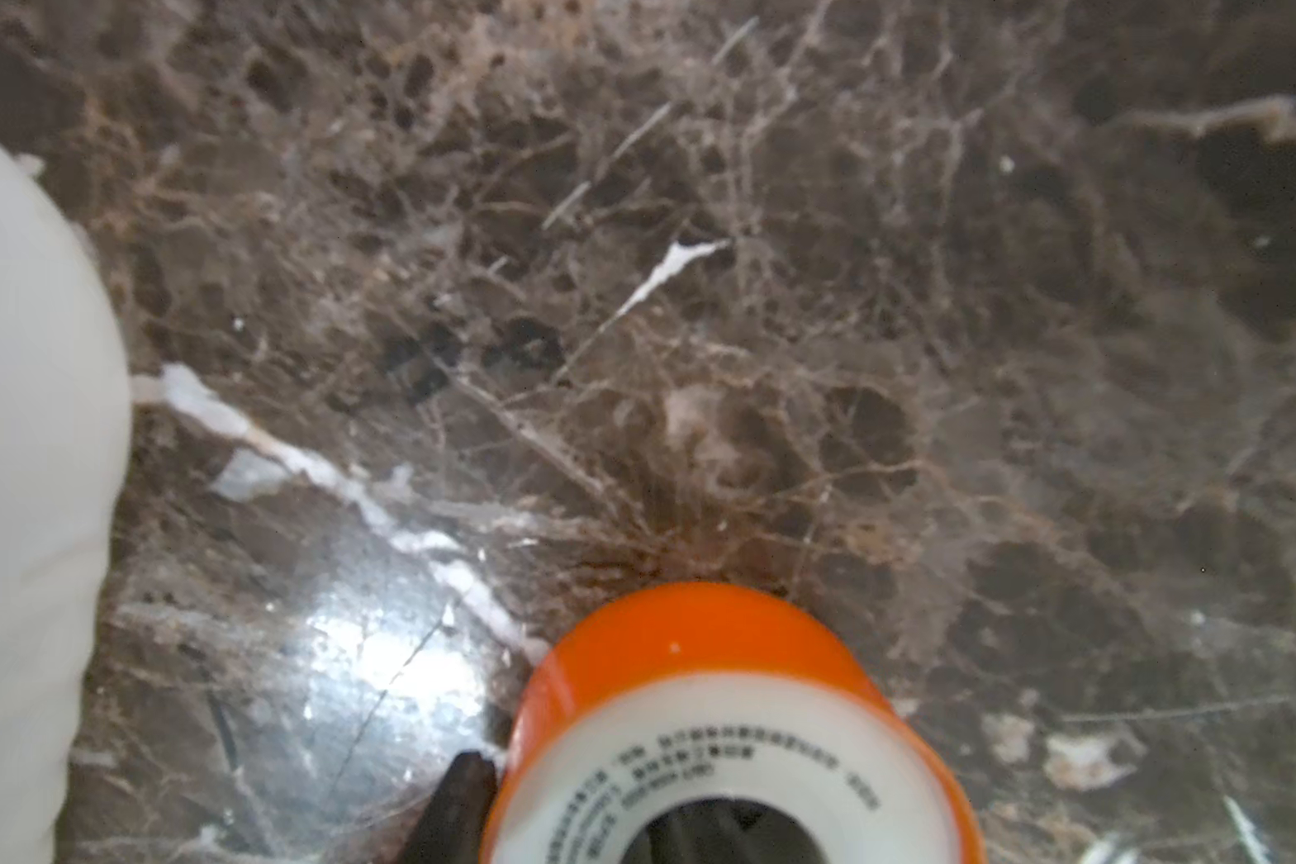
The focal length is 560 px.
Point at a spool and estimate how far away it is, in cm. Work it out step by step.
Position in the image: (700, 696)
Opposite edges: (506, 771), (947, 771)
Size in pixels = 947 - 506 = 441 px
True size ≈ 6.0 cm
Depth = focal length * true size / size in pixels = 560 * 6.0 / 441 = 7.6 cm
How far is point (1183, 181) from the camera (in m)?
0.08
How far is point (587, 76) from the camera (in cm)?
8.1
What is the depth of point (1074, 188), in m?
0.08
